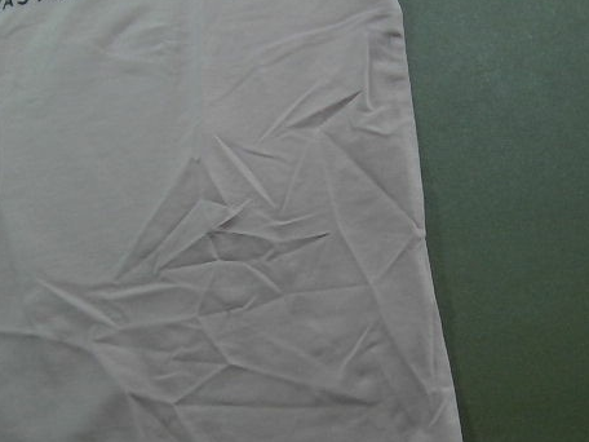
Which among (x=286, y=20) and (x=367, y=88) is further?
(x=286, y=20)

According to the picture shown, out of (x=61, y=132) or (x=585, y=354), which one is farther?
(x=61, y=132)

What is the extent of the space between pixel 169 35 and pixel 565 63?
0.682 feet

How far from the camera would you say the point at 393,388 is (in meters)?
0.257

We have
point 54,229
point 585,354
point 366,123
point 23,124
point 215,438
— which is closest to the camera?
point 585,354

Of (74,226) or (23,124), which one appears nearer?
(74,226)

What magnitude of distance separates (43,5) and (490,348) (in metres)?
0.320

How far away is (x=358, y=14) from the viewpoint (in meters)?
0.321

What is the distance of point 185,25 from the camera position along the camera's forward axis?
0.340m

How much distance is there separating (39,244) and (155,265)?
0.068m

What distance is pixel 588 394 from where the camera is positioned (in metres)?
0.241

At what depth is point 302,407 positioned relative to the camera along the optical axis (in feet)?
0.864

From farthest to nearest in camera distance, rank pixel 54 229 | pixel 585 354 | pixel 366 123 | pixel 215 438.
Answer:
pixel 54 229, pixel 366 123, pixel 215 438, pixel 585 354

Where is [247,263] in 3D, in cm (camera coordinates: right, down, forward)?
(-2.3, 2.0, 29.0)

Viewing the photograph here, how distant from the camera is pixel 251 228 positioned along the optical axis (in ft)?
0.968

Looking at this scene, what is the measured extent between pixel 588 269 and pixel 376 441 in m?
0.118

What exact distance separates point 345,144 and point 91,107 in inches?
5.74

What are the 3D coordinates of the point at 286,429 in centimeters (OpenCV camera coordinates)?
(-0.4, 9.3, 26.2)

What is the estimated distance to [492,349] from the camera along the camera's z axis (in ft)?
0.837

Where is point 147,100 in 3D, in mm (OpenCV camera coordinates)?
(-80, -66, 331)

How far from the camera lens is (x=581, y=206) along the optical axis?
266mm

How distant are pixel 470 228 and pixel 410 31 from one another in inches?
4.32

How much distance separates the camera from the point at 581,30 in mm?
292
